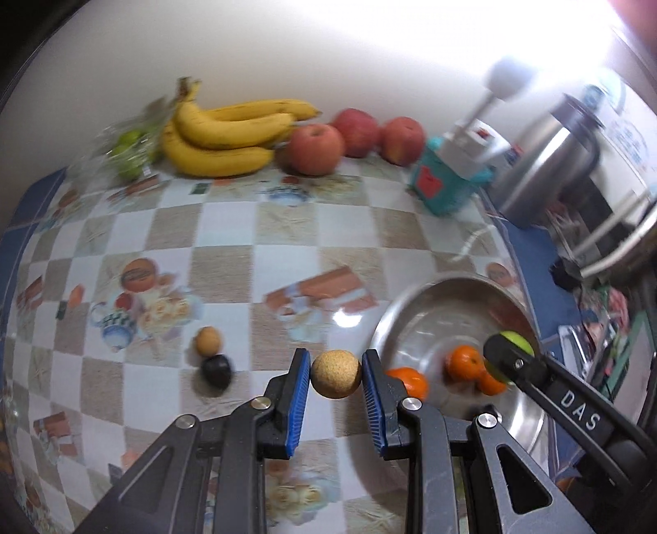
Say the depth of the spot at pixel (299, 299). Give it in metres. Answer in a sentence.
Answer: The spot at pixel (299, 299) is at a depth of 0.235m.
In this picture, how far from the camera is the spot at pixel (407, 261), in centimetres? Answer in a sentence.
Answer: Seen from the camera, the spot at pixel (407, 261) lies at a depth of 27.4cm.
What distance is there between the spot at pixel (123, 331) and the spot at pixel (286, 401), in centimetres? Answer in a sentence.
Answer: The spot at pixel (123, 331) and the spot at pixel (286, 401) are 22.3cm apart.
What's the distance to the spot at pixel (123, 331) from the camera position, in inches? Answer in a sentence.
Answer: The distance from the camera to the spot at pixel (123, 331) is 7.3in.
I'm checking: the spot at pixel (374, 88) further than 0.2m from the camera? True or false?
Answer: True
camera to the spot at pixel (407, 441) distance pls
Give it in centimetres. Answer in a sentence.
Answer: Looking through the camera, the spot at pixel (407, 441) is about 6.2cm away.
